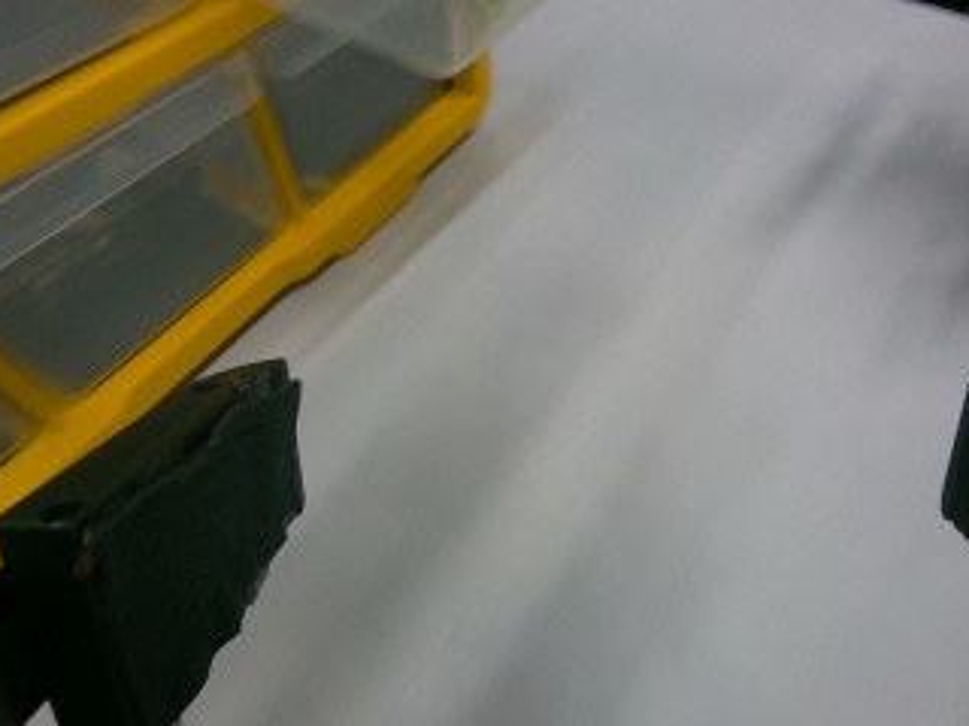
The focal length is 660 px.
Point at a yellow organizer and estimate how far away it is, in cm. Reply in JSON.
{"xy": [174, 134], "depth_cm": 20.8}
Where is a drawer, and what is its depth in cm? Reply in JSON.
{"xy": [86, 252], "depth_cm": 21.0}
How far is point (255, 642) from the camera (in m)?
0.213
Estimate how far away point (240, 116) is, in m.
0.237
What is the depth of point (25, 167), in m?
0.178
